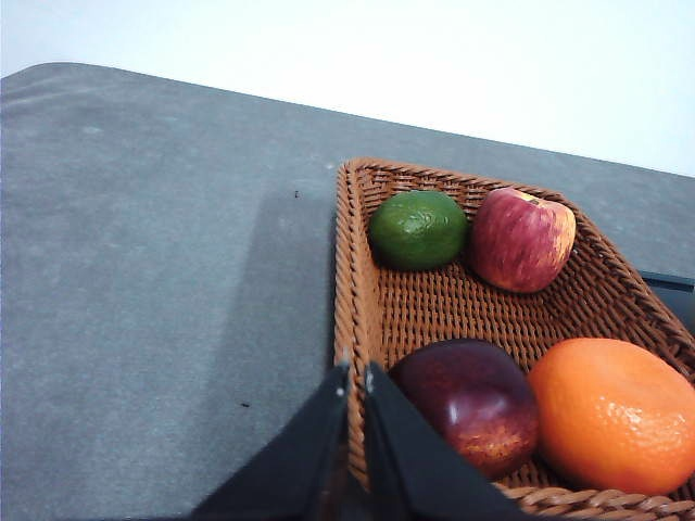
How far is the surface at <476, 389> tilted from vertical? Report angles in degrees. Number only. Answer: 71
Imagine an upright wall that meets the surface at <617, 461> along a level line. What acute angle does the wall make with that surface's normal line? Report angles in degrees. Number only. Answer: 70
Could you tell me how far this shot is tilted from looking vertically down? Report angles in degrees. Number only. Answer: 58
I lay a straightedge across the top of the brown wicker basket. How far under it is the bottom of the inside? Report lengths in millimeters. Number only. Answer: 53
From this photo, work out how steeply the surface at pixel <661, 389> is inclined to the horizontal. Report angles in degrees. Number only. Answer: 5
